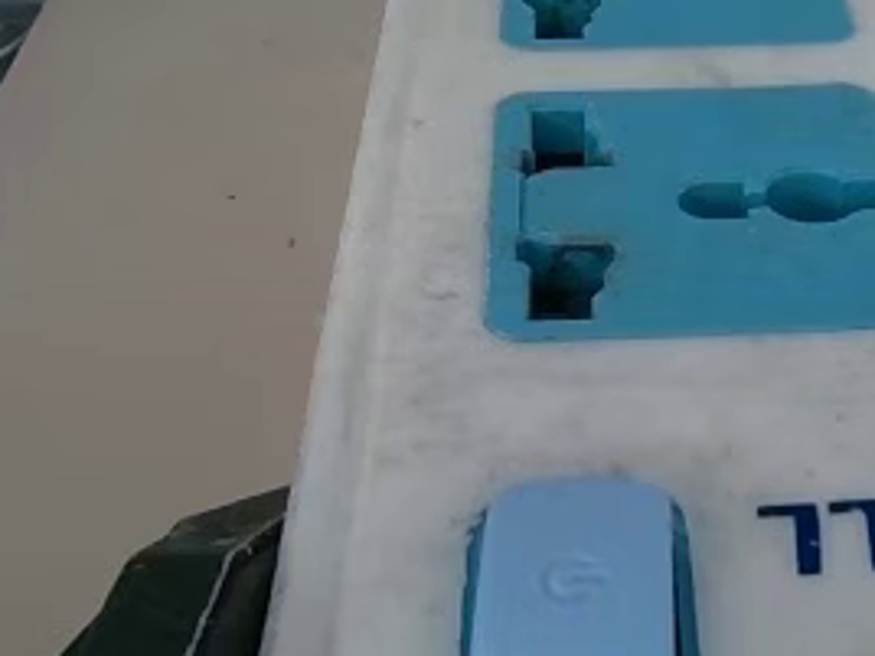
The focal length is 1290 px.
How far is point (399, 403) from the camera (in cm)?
8.1
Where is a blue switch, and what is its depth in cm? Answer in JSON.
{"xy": [572, 608], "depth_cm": 6.6}
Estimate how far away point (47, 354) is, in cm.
14.2
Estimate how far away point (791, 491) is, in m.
0.077
